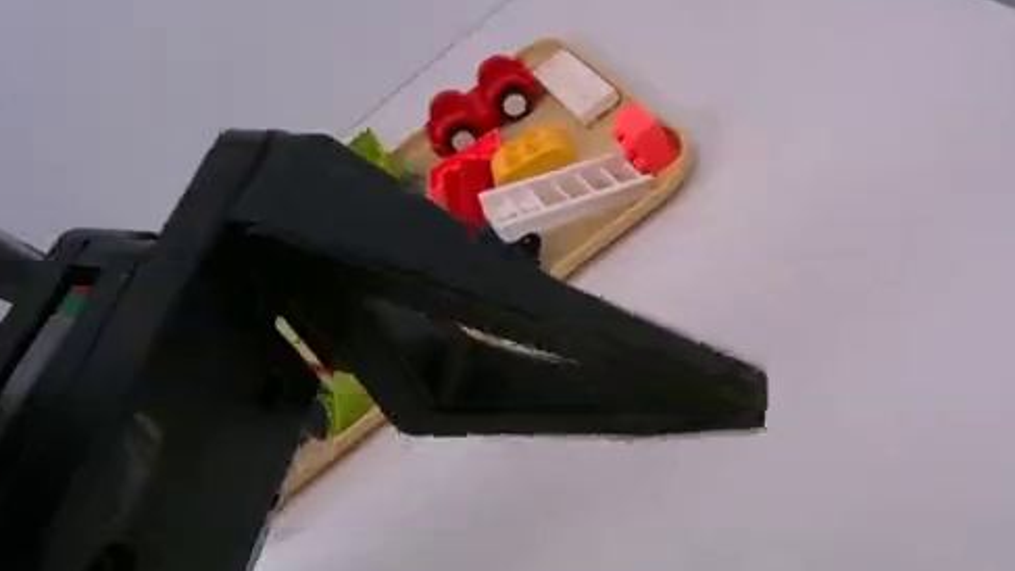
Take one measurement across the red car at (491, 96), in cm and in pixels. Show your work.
Actual span ≈ 9.2 cm
Endpoints: (429, 138), (530, 71)
Apparent span = √((530 - 429)² + (138 - 71)²) = 121 px
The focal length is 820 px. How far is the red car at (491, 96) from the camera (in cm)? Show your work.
Distance from the camera = focal length × actual span / apparent span = 820 × 9.2 / 121 = 62.3 cm
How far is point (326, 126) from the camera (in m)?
0.78
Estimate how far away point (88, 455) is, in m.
0.10
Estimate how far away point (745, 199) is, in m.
0.46
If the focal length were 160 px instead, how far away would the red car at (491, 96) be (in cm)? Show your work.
Distance from the camera = focal length × actual span / apparent span = 160 × 9.2 / 121 = 12.2 cm
